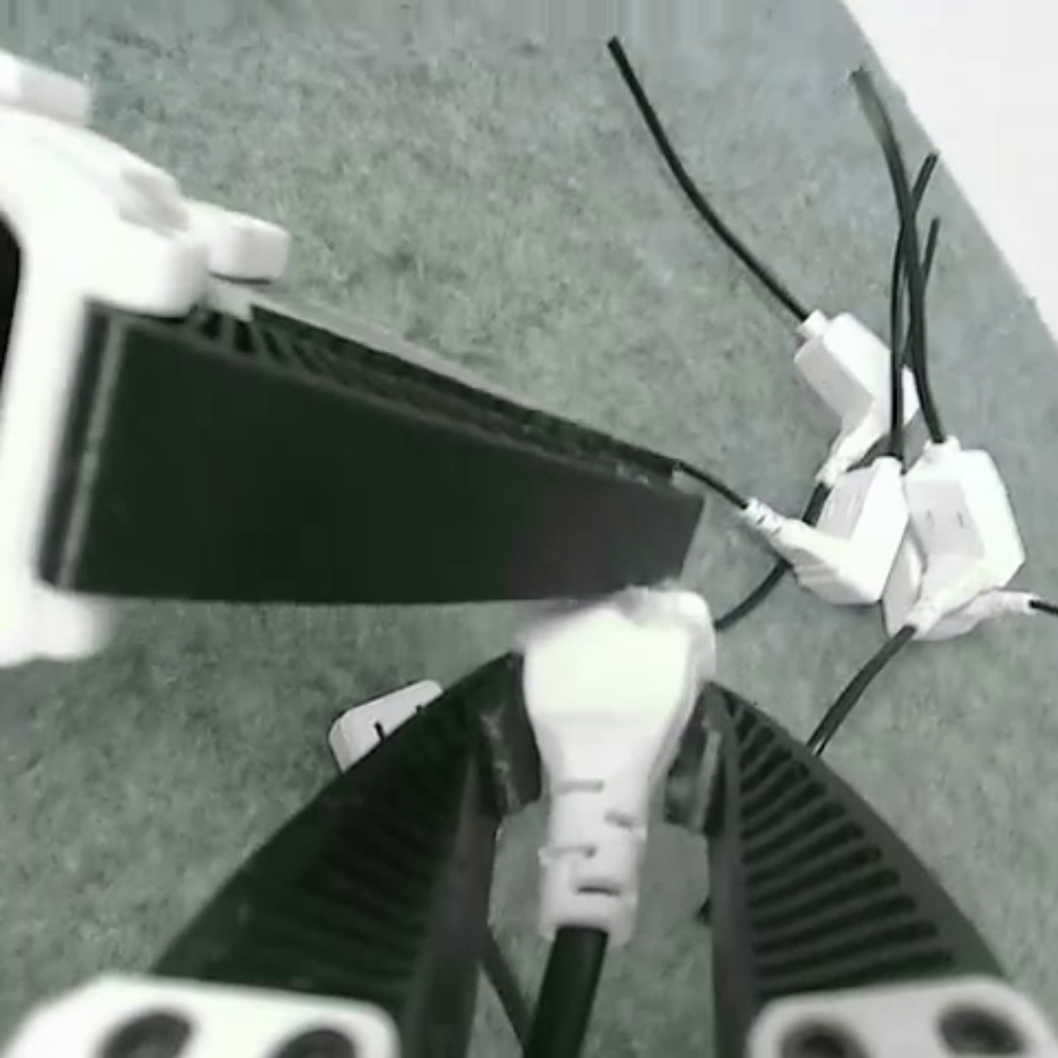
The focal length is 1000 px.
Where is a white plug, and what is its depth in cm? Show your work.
Location: (598, 772)
Edges: (619, 600), (619, 944)
Span in the image = 944 - 600 = 344 px
True span ≈ 4.1 cm
Depth = focal length × true span / span in the image = 1000 × 4.1 / 344 = 11.9 cm
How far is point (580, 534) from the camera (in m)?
0.121
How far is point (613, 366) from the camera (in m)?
0.372
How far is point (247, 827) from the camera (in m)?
0.265
